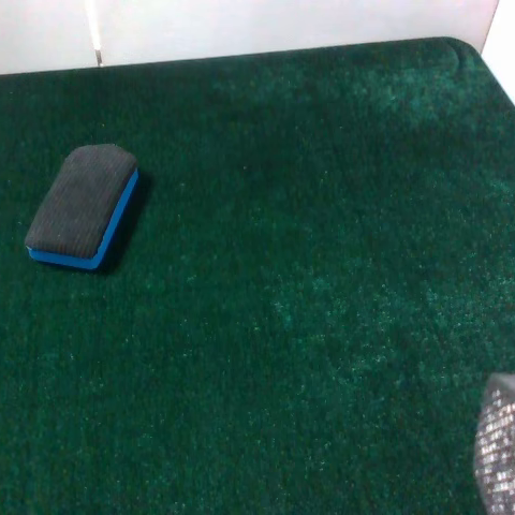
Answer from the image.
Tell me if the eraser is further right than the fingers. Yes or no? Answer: no
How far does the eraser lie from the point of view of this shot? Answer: 484 millimeters
